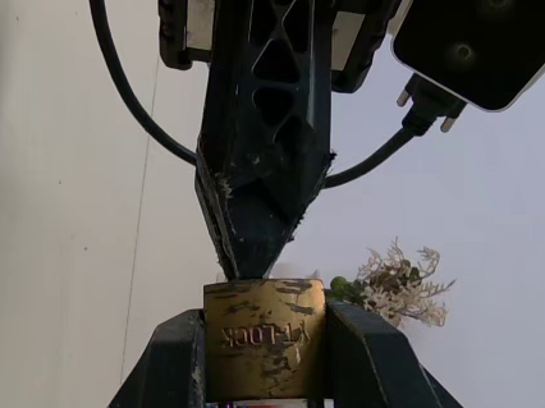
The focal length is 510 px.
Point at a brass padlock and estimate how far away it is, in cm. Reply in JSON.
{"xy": [262, 324], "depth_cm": 9.4}
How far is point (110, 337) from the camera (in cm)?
36.7
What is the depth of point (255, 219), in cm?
10.3
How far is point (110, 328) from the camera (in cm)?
36.8
